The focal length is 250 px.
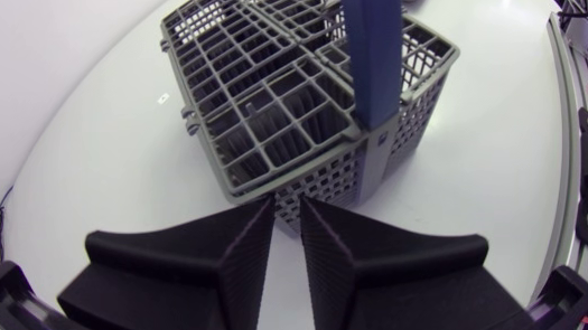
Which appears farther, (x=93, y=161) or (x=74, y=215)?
(x=93, y=161)

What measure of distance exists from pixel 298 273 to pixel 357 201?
7.6cm

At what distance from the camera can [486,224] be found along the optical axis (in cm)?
17.4

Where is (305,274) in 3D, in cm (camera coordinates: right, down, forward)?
(0.9, 9.0, 19.4)

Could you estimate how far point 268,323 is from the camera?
0.181m

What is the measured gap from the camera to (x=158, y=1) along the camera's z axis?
52.0cm

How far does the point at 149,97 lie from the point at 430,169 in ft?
1.262

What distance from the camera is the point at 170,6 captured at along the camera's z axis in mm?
498

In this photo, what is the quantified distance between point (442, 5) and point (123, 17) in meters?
0.727

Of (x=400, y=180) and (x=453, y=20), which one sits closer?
(x=400, y=180)

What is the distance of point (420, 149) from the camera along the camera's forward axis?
8.59 inches

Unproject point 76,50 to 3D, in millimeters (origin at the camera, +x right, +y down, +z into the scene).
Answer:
(-539, -263, 406)

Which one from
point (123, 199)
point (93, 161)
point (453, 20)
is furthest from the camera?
point (93, 161)

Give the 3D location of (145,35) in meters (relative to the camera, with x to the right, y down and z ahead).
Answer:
(-0.343, -0.288, 0.452)

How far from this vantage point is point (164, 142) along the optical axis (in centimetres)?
28.7

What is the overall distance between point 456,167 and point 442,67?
4.55 inches

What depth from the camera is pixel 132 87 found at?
1.186 feet

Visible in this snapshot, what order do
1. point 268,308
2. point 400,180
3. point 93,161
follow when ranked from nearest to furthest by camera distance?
1. point 268,308
2. point 400,180
3. point 93,161

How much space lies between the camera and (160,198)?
0.253 m

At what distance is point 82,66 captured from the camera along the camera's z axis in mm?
443

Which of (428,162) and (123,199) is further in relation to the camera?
(123,199)

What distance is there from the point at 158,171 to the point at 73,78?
1.596ft

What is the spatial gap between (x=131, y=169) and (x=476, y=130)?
1.329 feet
